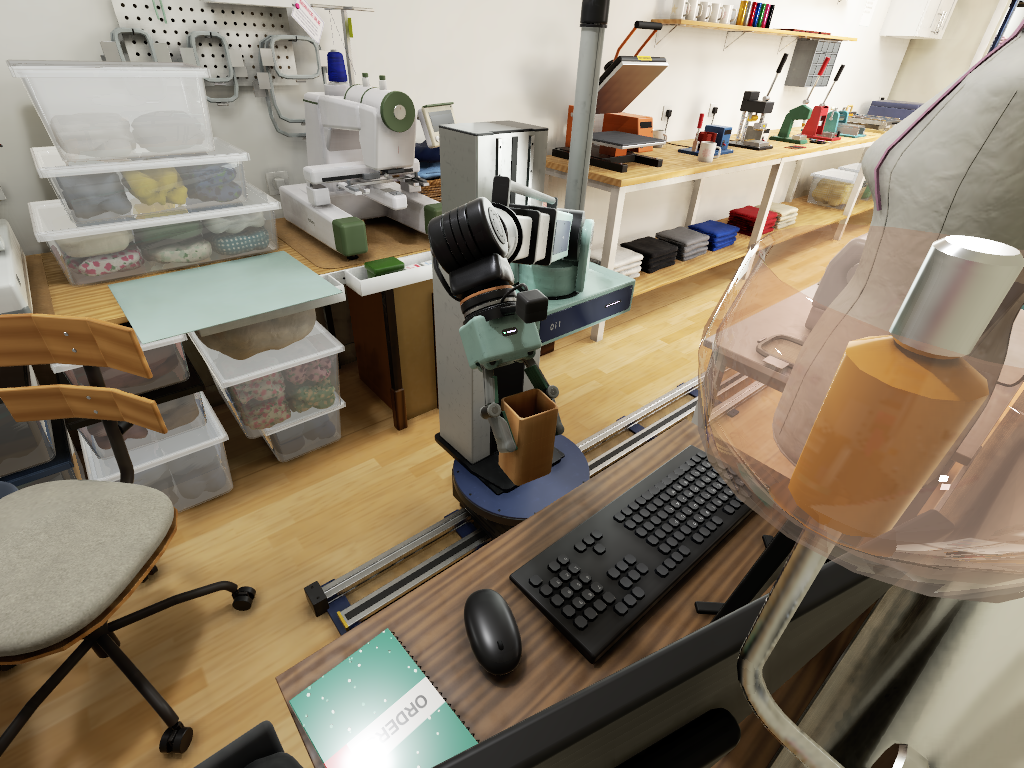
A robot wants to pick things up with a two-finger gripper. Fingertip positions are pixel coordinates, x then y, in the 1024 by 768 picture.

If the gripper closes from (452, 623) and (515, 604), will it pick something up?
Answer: Yes

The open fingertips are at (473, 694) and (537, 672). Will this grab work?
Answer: No

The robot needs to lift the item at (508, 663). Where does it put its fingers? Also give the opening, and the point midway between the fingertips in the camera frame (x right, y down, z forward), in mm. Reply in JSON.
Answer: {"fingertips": [[459, 646], [522, 625]], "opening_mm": 81, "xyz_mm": [-25, 311, 633]}

